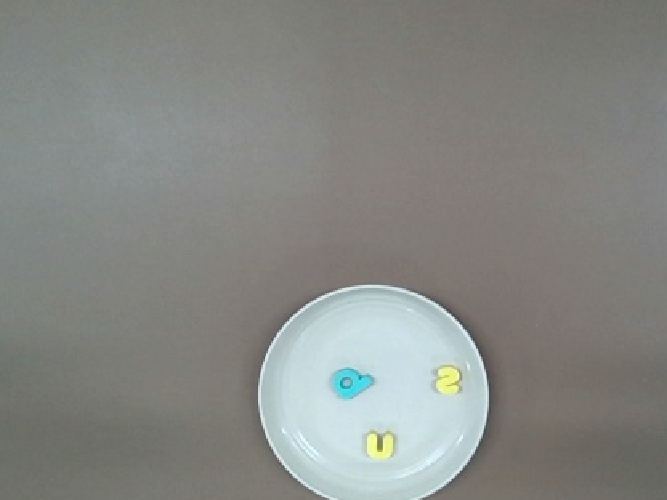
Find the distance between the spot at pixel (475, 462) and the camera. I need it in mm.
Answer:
about 534 millimeters
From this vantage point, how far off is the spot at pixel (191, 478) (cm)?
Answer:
about 57.5 centimeters
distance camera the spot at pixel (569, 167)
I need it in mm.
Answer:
about 512 millimeters
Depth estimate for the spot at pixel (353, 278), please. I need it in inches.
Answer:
about 21.4 inches
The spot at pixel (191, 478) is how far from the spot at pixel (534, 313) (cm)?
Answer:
about 34.8 centimeters
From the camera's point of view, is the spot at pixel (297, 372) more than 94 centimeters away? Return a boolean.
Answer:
false
